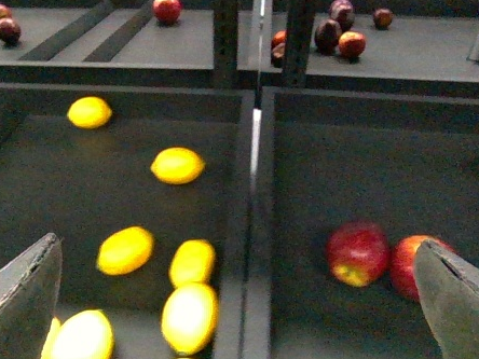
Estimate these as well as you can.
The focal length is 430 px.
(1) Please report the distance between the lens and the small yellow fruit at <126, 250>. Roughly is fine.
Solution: 595 millimeters
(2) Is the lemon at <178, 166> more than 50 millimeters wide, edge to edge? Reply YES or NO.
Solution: YES
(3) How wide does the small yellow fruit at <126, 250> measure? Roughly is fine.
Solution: 72 millimeters
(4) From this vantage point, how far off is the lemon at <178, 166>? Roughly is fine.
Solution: 752 millimeters
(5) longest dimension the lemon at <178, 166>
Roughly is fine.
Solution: 95 millimeters
